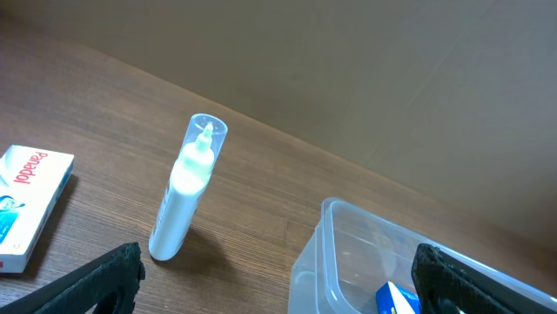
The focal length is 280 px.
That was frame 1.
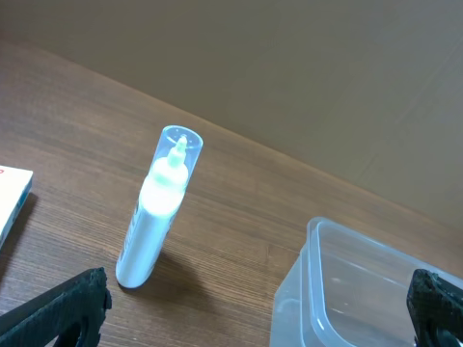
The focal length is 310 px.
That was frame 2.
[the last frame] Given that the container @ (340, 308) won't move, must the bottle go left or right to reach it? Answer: right
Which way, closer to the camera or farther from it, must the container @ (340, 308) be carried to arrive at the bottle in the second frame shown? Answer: closer
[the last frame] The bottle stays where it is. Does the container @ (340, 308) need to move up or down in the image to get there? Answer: up
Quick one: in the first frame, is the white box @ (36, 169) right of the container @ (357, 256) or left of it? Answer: left
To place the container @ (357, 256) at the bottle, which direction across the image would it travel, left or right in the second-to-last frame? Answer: left
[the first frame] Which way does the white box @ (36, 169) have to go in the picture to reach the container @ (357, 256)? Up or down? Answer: down
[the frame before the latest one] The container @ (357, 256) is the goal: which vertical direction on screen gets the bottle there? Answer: down
